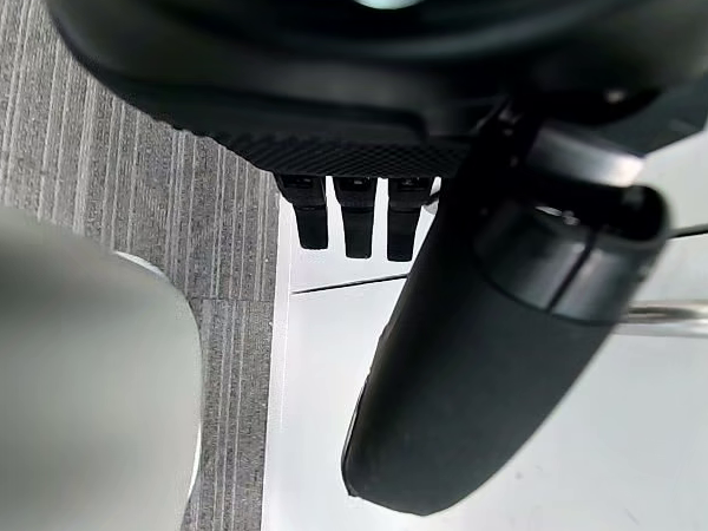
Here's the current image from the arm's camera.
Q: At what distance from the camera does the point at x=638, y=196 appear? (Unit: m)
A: About 0.044 metres
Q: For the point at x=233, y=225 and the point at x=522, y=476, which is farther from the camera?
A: The point at x=233, y=225
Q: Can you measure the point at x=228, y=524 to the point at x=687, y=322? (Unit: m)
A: About 0.694 metres
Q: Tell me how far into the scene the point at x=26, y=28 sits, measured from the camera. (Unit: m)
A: About 0.528 metres
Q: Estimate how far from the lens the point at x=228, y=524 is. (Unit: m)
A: About 0.571 metres
